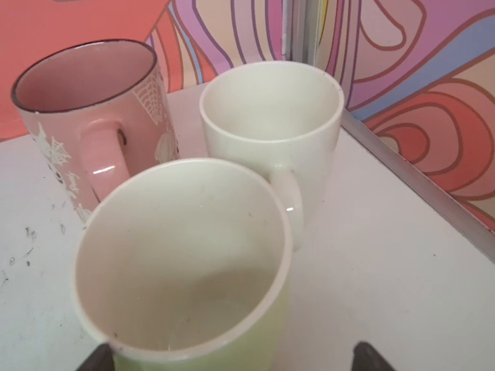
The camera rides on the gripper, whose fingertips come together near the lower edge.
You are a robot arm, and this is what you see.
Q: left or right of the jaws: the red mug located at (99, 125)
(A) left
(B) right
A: A
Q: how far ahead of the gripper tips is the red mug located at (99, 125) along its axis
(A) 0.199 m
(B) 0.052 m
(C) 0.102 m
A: C
